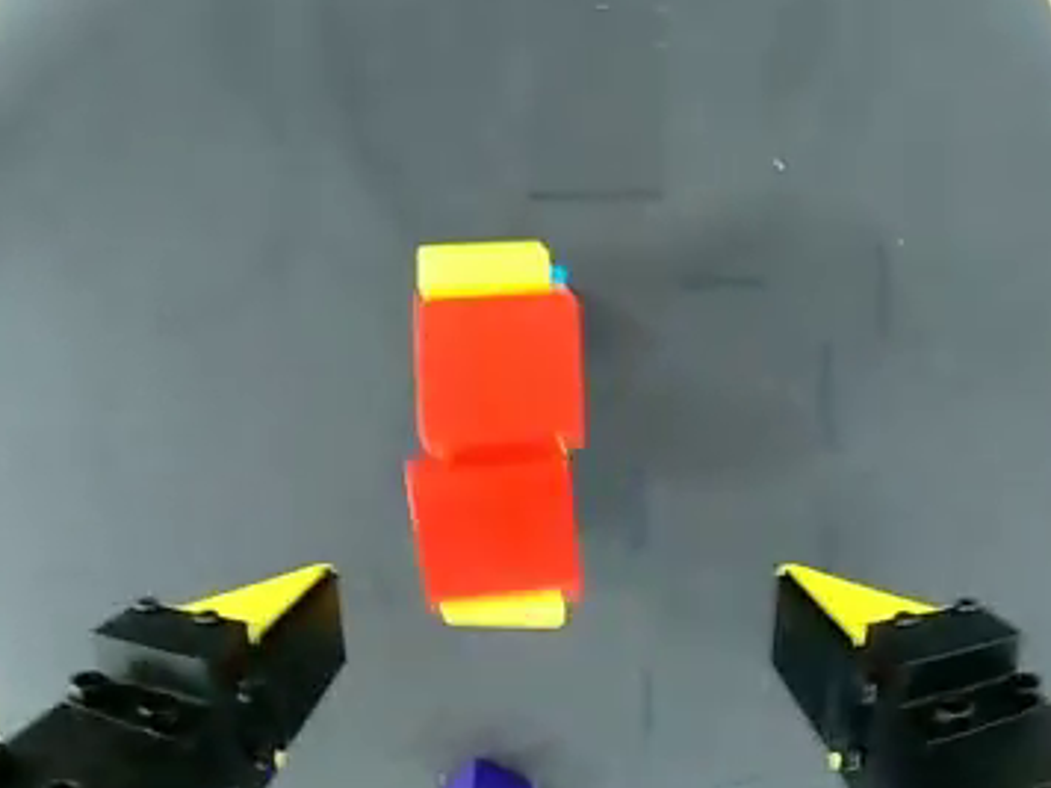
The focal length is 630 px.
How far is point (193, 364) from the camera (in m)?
0.219
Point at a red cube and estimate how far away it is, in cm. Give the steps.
Position in the image: (491, 517)
Edges: (415, 533), (574, 523)
Apparent span = sqrt((574 - 415)^2 + (533 - 523)^2) = 159 px
True span ≈ 3.0 cm
Distance = focal length * true span / apparent span = 630 * 3.0 / 159 = 11.9 cm
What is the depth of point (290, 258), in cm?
22.4
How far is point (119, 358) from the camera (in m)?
0.215
